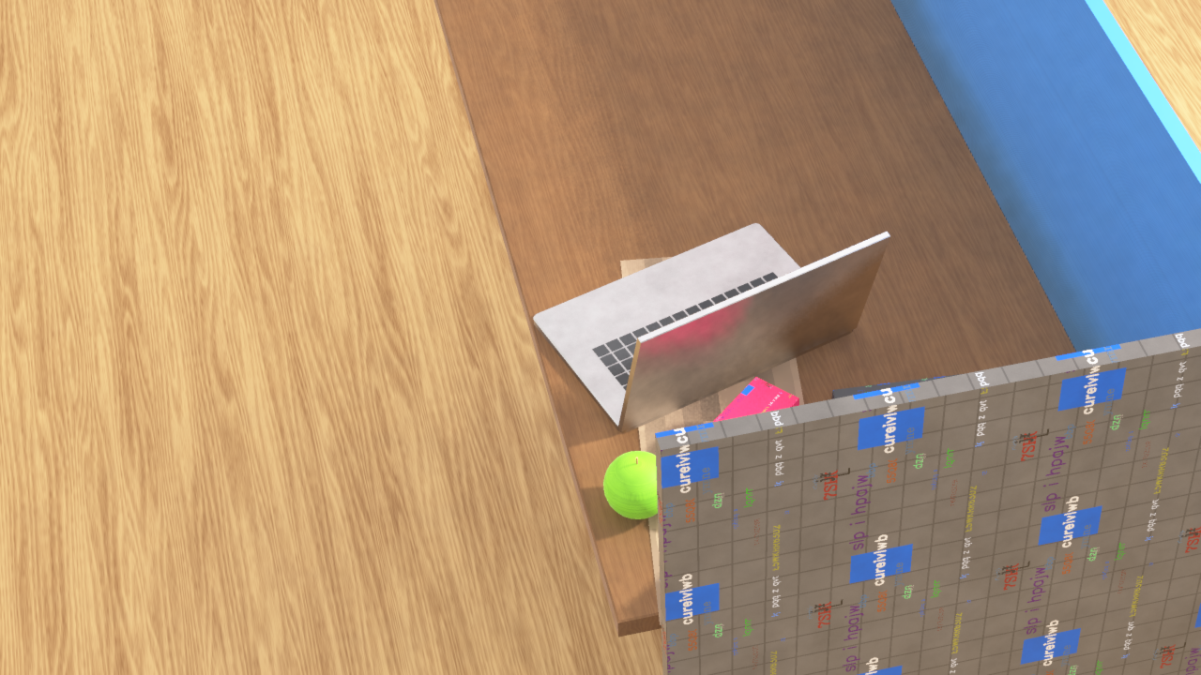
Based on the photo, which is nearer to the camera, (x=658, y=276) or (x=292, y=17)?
(x=658, y=276)

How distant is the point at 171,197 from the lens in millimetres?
4338

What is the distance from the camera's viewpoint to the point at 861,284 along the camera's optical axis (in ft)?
9.003

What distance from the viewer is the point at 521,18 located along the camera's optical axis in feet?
10.944

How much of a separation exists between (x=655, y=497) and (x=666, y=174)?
619 millimetres

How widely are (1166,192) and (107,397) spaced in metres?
2.061

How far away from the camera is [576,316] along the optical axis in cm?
287.5

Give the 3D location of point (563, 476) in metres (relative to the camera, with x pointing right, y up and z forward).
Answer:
(-0.061, -0.230, 3.799)

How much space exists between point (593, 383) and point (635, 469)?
21.1 cm

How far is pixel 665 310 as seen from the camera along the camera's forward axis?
2.876 meters

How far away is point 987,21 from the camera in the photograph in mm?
3067

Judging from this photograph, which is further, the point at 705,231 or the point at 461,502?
the point at 461,502

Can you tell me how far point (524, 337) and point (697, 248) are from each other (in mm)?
1117

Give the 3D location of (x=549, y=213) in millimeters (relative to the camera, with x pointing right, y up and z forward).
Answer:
(-67, 164, 3032)

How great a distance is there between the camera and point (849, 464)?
1986 millimetres

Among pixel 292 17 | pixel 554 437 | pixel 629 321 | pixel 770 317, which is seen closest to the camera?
pixel 770 317

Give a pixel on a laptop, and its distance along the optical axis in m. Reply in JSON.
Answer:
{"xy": [712, 333], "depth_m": 2.640}

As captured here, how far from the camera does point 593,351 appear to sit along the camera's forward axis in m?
2.830
